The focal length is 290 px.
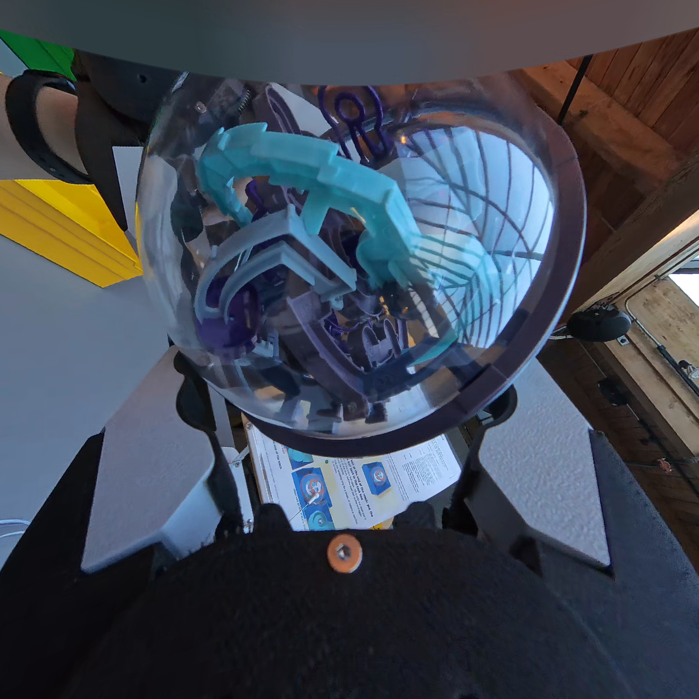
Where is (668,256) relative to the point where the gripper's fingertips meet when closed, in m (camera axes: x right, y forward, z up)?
(2.256, 1.916, 0.641)

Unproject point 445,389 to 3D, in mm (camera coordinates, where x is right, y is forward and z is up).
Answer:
(28, 86, -12)

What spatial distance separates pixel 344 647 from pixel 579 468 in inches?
2.45

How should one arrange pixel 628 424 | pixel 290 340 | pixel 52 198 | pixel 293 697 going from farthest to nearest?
pixel 628 424
pixel 52 198
pixel 290 340
pixel 293 697

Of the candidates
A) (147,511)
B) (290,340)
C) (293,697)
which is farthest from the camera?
(290,340)

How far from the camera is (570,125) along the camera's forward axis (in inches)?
85.17

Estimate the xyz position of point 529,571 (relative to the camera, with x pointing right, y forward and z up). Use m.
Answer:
(0.030, 0.048, -0.036)

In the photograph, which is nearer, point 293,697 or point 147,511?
point 293,697

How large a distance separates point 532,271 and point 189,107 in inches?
4.30

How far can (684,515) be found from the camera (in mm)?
3071

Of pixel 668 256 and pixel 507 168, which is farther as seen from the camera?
pixel 668 256

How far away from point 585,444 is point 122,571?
103mm

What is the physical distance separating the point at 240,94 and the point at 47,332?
0.550 meters

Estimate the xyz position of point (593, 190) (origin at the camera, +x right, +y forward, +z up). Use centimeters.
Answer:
(208.8, 250.9, 136.3)

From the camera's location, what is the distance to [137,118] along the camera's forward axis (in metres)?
0.142

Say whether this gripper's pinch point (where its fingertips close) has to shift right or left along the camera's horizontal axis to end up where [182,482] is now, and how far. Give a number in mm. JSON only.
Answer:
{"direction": "left", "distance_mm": 36}

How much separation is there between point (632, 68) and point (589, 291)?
143.2 cm

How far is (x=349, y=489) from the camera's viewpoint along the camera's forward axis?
0.566 meters

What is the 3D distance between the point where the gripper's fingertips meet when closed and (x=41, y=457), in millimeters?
457

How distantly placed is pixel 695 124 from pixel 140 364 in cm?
305.9

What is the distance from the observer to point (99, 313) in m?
0.543

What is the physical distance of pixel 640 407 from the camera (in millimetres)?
3015

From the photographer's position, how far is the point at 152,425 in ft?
0.260

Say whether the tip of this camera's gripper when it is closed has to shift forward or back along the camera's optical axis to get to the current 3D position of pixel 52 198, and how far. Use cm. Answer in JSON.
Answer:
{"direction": "forward", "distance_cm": 40.0}

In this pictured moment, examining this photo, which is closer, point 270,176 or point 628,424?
point 270,176

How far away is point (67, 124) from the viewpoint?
218 mm

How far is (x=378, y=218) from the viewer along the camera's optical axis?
0.237 ft
